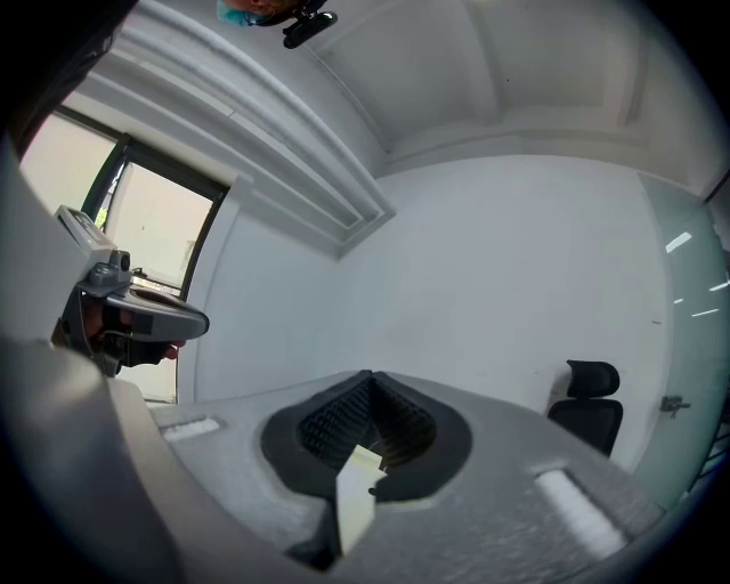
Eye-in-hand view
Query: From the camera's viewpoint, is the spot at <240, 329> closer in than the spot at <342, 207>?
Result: Yep
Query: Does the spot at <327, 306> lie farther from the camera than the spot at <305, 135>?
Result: Yep
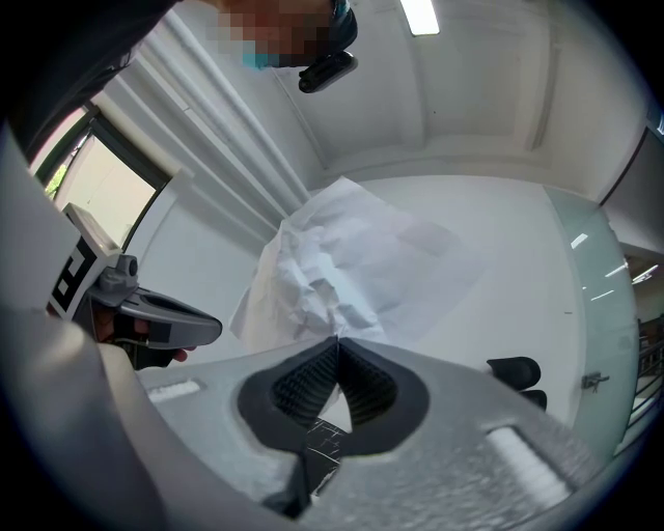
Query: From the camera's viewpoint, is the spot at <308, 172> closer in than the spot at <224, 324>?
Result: Nope
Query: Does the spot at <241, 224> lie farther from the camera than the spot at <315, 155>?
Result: Nope
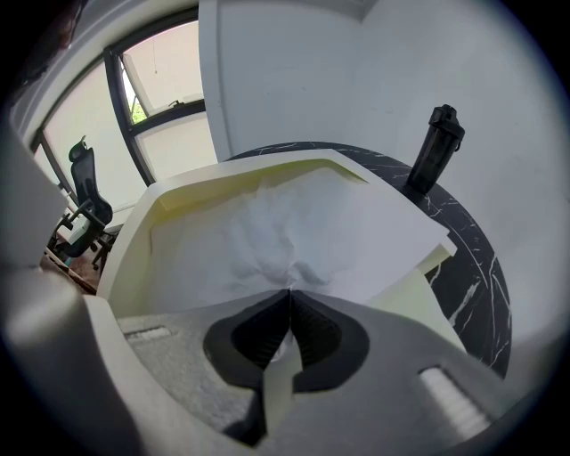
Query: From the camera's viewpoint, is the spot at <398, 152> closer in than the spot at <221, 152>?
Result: Yep
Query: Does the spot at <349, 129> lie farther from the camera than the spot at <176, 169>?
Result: Nope
